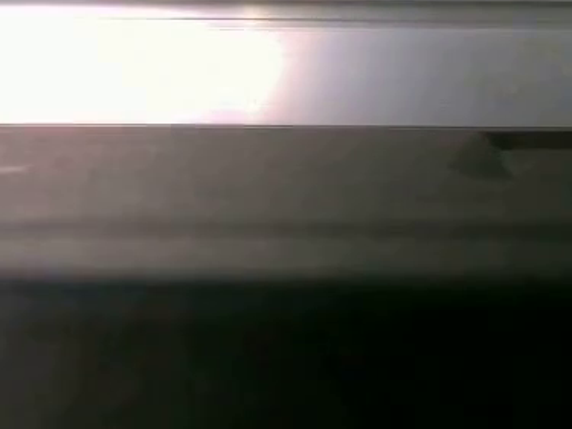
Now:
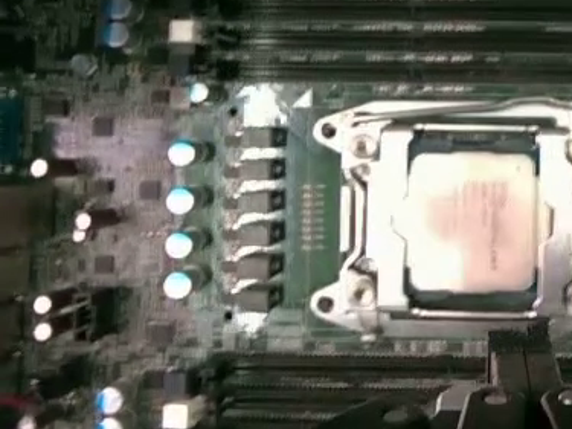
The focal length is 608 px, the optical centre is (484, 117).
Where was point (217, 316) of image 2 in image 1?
out of view
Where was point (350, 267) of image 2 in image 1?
out of view
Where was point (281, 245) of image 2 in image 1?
out of view
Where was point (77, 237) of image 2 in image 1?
out of view
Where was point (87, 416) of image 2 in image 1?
out of view
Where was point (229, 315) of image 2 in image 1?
out of view
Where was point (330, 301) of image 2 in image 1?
out of view
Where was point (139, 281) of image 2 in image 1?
out of view
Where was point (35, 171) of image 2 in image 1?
out of view
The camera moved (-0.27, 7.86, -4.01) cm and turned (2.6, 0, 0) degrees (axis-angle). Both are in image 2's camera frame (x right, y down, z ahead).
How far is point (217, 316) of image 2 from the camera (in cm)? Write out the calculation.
Match in image 1: out of view, so can't triangulate
Depth by eye ≈ 19.5 cm
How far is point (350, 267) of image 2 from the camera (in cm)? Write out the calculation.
Match in image 1: out of view, so can't triangulate
Depth by eye ≈ 19.1 cm
